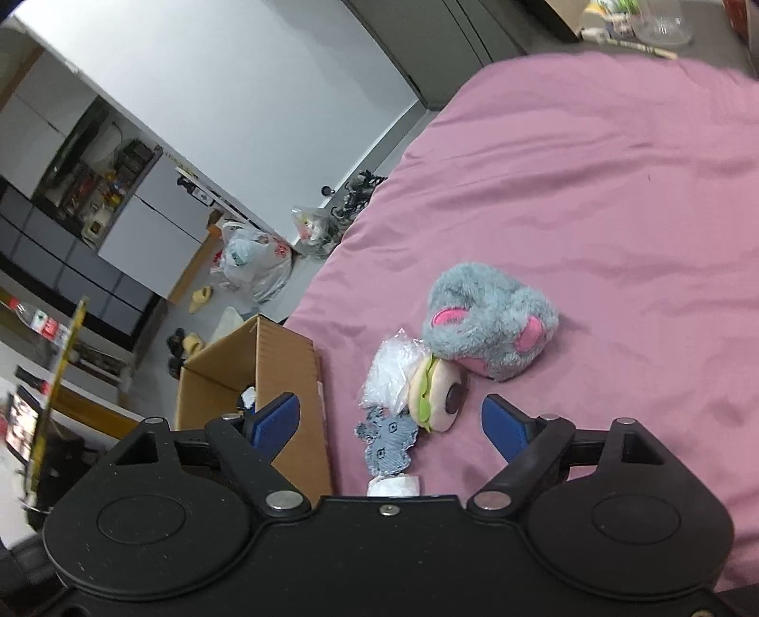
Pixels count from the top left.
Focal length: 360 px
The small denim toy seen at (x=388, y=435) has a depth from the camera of 27.3 cm.
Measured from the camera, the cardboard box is 30.4 cm away.
